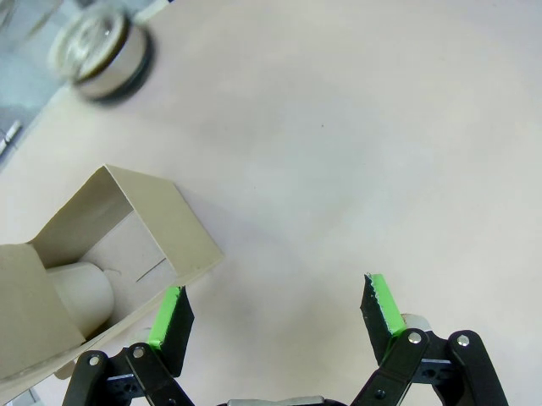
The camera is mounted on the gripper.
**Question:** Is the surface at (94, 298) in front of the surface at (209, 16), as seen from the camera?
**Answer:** Yes.

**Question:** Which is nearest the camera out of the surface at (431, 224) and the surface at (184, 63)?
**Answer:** surface at (431, 224)

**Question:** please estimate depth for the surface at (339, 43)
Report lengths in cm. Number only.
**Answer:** 24.5

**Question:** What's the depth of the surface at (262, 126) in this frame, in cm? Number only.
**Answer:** 25.0

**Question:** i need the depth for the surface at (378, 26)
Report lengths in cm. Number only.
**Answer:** 24.1

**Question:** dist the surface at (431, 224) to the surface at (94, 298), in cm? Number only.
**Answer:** 29.0

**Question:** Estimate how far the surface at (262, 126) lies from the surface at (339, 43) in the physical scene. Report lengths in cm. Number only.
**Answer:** 10.6

